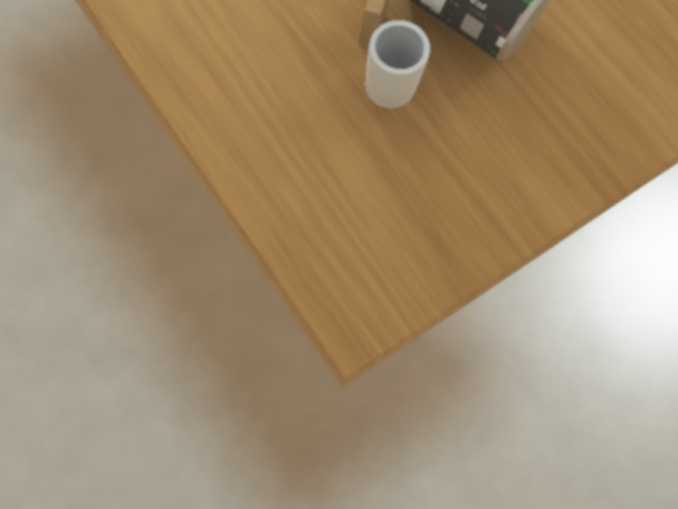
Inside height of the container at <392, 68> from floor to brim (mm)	66
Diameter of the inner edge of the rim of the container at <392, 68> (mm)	38
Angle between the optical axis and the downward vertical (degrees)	18
